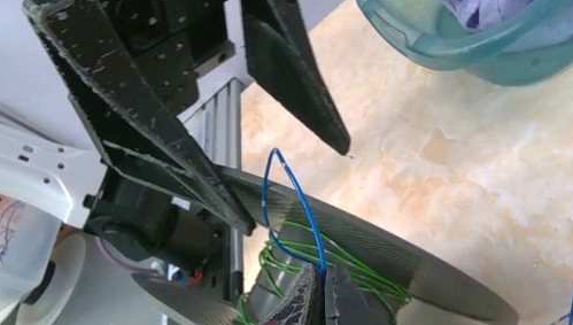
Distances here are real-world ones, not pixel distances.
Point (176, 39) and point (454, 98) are 27.2 centimeters apart.
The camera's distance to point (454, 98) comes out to 42.8 centimeters.
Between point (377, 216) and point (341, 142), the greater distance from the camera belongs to point (377, 216).
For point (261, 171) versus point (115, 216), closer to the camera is point (115, 216).
